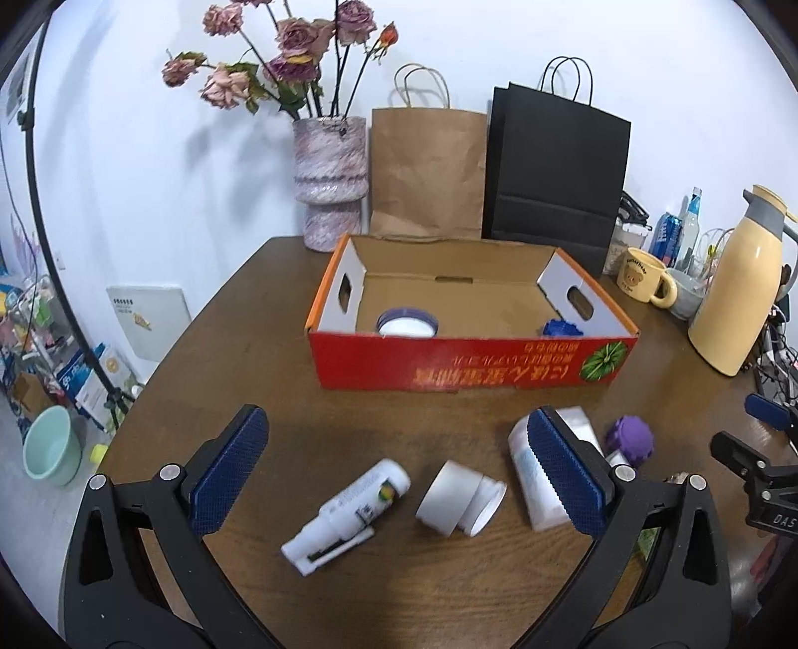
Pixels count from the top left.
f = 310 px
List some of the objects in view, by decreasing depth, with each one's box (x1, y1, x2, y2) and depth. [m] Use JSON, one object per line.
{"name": "brown paper bag", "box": [370, 64, 487, 239], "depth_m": 0.478}
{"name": "marbled flower vase", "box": [293, 117, 369, 252], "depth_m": 0.436}
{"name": "yellow mug", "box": [617, 248, 678, 309], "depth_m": 0.431}
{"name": "black paper bag", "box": [483, 84, 631, 277], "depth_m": 0.424}
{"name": "red cardboard box", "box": [306, 236, 639, 391], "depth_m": 0.391}
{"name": "purple plastic lid", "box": [376, 307, 438, 338], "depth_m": 0.354}
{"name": "purple plastic lid", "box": [606, 415, 654, 468], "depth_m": 0.205}
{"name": "white plastic bottle", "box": [281, 459, 410, 576], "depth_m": 0.154}

